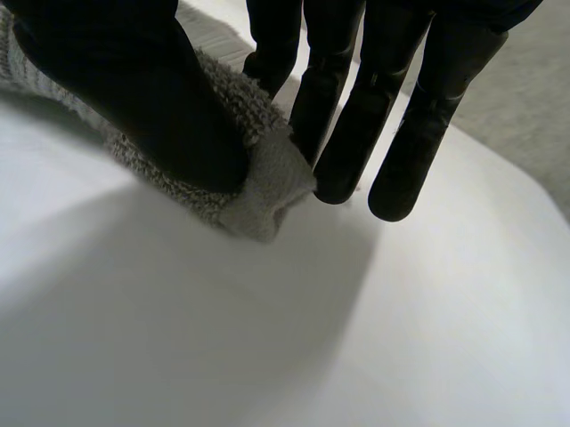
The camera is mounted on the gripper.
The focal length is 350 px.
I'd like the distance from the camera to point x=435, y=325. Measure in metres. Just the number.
0.202
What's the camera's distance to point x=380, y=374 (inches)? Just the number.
6.4
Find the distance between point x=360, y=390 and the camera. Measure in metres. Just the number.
0.153
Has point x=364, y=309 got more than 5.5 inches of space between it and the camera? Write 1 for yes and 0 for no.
1
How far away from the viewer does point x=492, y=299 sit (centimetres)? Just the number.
24.5
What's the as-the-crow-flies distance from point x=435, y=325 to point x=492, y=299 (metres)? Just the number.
0.073
